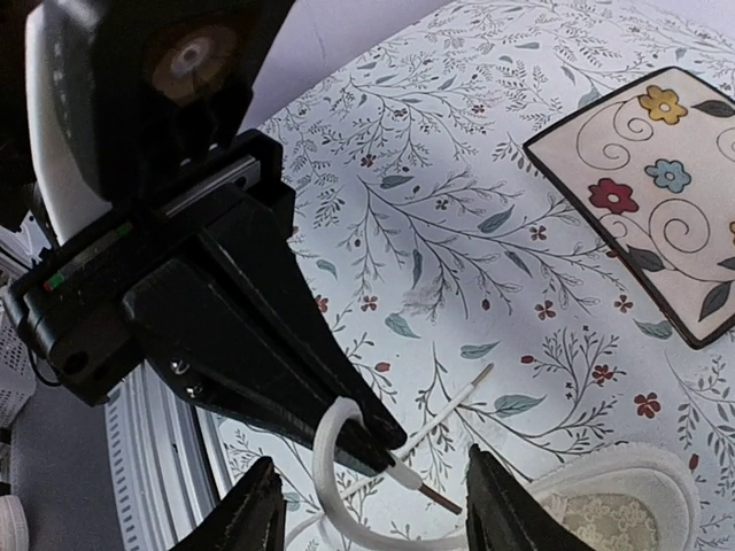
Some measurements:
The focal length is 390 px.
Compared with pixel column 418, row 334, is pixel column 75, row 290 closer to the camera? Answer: yes
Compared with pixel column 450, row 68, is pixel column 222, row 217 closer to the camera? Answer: yes
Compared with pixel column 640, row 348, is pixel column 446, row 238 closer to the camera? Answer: no
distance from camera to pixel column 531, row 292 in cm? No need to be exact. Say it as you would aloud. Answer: twenty-five centimetres
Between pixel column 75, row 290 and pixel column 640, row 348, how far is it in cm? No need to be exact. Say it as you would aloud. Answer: twenty-seven centimetres
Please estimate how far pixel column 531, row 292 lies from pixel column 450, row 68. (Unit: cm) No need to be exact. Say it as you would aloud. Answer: thirty-one centimetres
